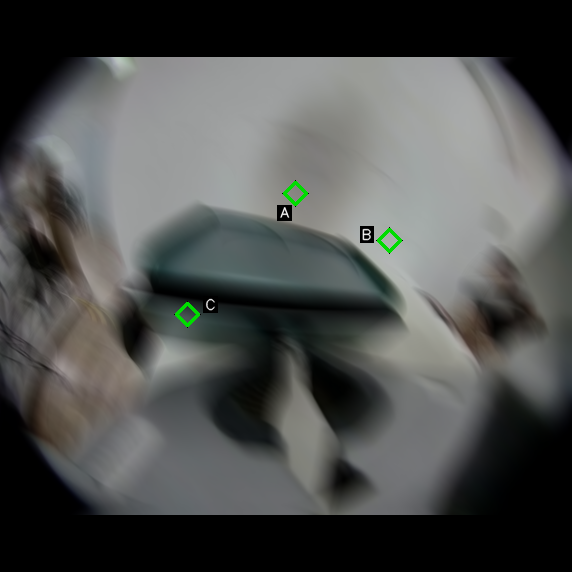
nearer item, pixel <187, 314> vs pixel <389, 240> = pixel <187, 314>
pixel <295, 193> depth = 335 mm
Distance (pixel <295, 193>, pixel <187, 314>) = 386 mm
